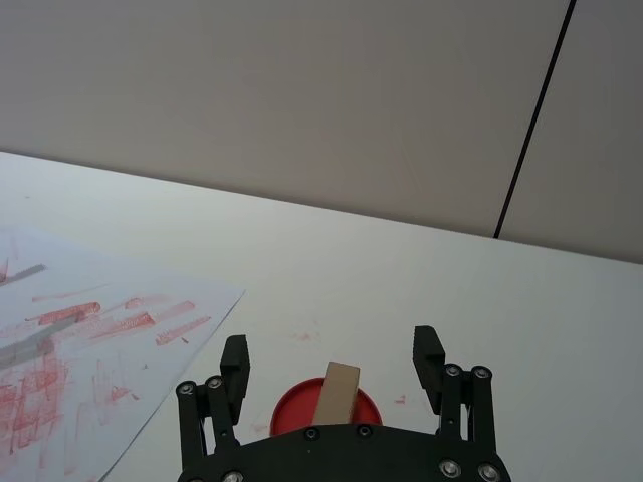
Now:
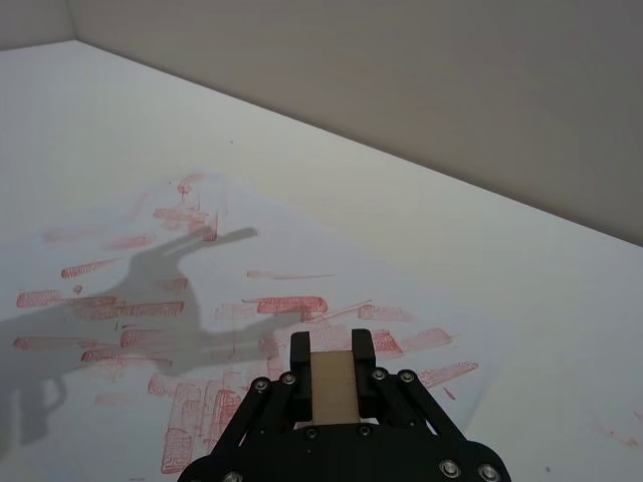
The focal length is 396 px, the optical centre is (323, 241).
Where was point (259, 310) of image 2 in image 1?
[40, 323]
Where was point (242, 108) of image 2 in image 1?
[41, 166]
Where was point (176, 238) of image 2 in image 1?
out of view
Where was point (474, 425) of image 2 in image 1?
[201, 356]
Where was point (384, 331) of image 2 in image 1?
[143, 313]
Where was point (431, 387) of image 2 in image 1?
[171, 340]
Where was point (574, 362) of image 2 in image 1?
[283, 299]
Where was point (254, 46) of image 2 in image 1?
[39, 110]
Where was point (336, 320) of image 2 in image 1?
[105, 315]
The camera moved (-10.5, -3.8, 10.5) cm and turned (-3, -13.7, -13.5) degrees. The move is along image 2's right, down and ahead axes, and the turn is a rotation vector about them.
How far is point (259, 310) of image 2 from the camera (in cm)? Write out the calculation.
Same point in image 1: (40, 323)
Lens distortion: small
With the camera's turn undone = (40, 323) rotated by (3, 13.7, 13.5) degrees = (157, 244)
Disparity in x = 157 - 259 = -102 px
Pixels from centre = 157 - 323 = -166 px
Depth = (focal length · move right - pixels from centre · move ahead) / disparity = (396 · (-10.5) - (-166) · 10.5) / (-102) = (-4158 - (-1743)) / (-102) = -2415 / (-102) = 23.7 cm
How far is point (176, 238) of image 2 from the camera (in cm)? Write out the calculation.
Same point in image 1: out of view, so can't triangulate
Depth ≈ 27.4 cm
